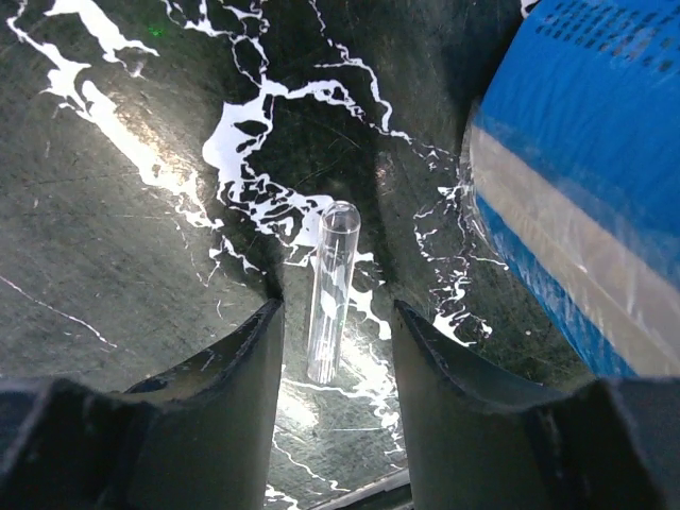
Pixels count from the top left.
I need to know: is pixel [648, 168] nearer the camera than pixel [101, 192] is?
A: No
B: Yes
Answer:
B
depth of pixel [347, 354]
A: 9.5 centimeters
B: 17.4 centimeters
C: 31.8 centimeters
Answer:
B
Estimate how far from the lens pixel [52, 204] is.
A: 11.6 centimeters
B: 24.6 centimeters
Answer:
A
camera to pixel [295, 375] distance pls
A: 17.7 centimeters
B: 9.4 centimeters
Answer:
A
